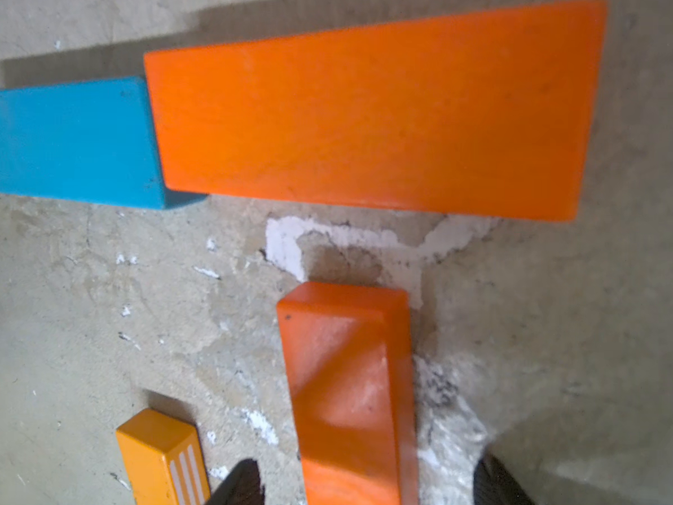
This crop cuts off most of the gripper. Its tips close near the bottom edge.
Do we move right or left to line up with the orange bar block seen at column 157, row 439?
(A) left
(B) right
(A) left

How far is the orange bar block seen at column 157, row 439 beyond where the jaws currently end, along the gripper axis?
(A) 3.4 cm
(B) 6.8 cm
(A) 3.4 cm

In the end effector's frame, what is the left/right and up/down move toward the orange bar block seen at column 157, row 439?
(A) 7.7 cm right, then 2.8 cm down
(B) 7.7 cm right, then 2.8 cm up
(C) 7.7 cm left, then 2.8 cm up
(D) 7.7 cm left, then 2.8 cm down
(D) 7.7 cm left, then 2.8 cm down

